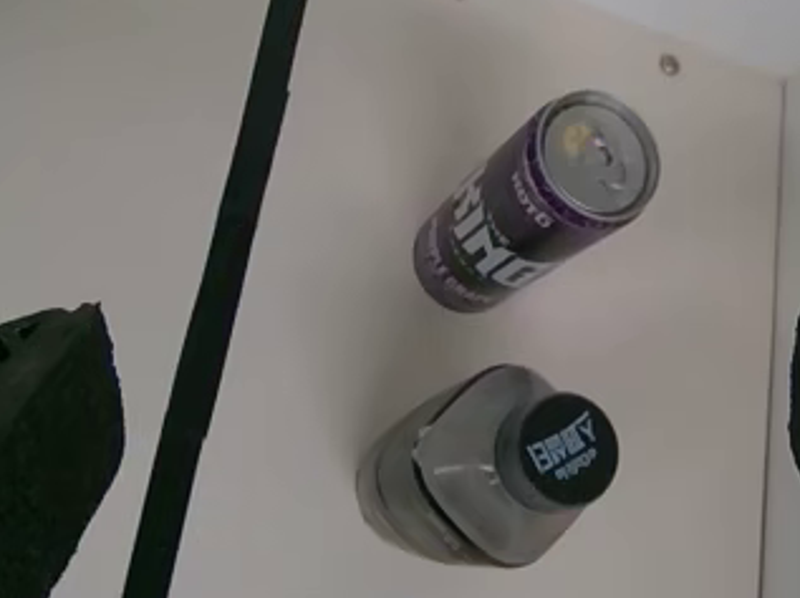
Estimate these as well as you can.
- the can at column 571, row 177 width, estimated: 53 mm.
- sensor-to-bottle at column 493, row 468 distance: 348 mm.
- est. distance the can at column 571, row 177 to the bottle at column 493, row 468: 114 mm.
